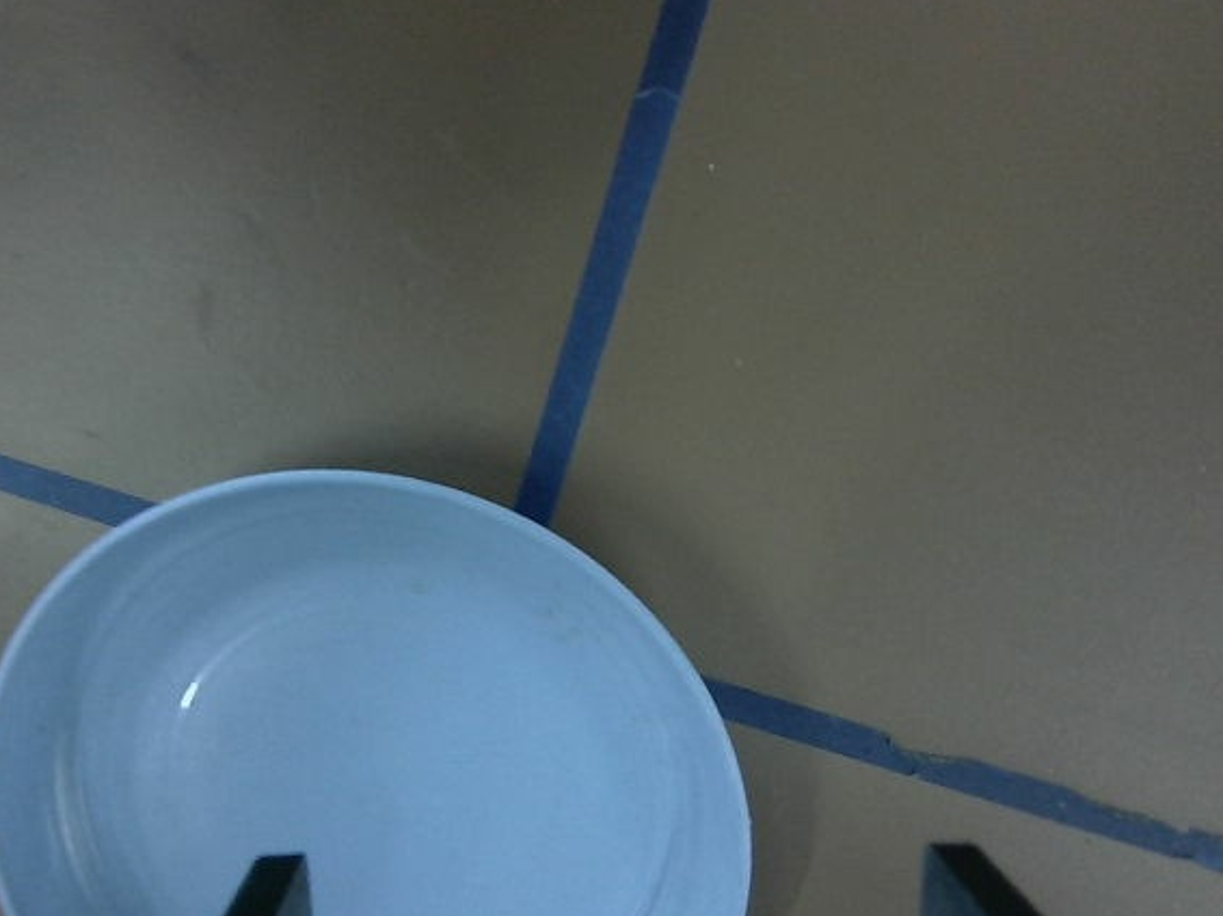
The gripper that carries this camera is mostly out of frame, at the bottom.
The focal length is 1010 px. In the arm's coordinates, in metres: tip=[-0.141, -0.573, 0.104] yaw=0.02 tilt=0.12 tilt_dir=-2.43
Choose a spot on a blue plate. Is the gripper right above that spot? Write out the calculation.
Blue plate: at (366, 672)
Where the gripper would land: (618, 679)
Offset right in the image ~ -0.065 m
Offset up in the image ~ -0.003 m
Image right, in the arm's axes = (cos(yaw), sin(yaw)) = (cos(0.02), sin(0.02)) = (1.000, 0.020)
Image up, in the arm's axes = (-sin(yaw), cos(yaw)) = (-0.020, 1.000)
Move = offset right * image right + offset up * image up = -0.065 * (1.000, 0.020) + (-0.003) * (-0.020, 1.000) = (-0.065, -0.004) m
New position = tip + move = (-0.141, -0.573) + (-0.065, -0.004) = (-0.206, -0.577) m
Distance to move = sqrt((-0.065)**2 + (-0.004)**2) = 0.065 m
Lined up (within 0.02 m)? 0.065 >= 0.02, so no
